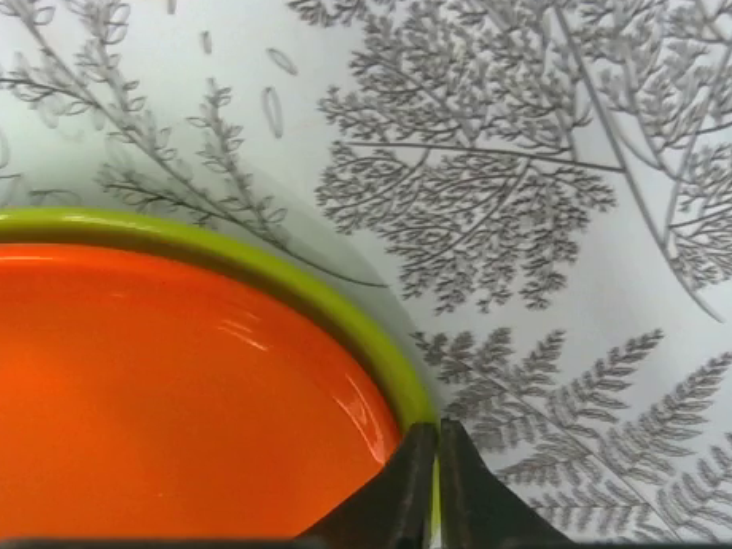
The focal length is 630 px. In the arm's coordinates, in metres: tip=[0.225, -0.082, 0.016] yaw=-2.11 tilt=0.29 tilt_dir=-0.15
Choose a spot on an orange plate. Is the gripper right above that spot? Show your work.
Orange plate: pixel (124, 393)
Spot straight below the gripper: (440, 409)
Error right in the image ≈ -0.074 m
Error up in the image ≈ 0.009 m
Image right, in the arm's axes = (cos(yaw), sin(yaw)) = (cos(-2.11), sin(-2.11)) = (-0.513, -0.858)
Image up, in the arm's axes = (-sin(yaw), cos(yaw)) = (0.858, -0.513)
Move = error right × image right + error up × image up = -0.074 × (-0.513, -0.858) + 0.009 × (0.858, -0.513) = (0.046, 0.059) m
Goal = tip + move = (0.225, -0.082) + (0.046, 0.059) = (0.271, -0.023) m
Length of the move = √(0.046² + 0.059²) = 0.075 m
Lined up (within 0.02 m)? 0.075 ≥ 0.02, so no
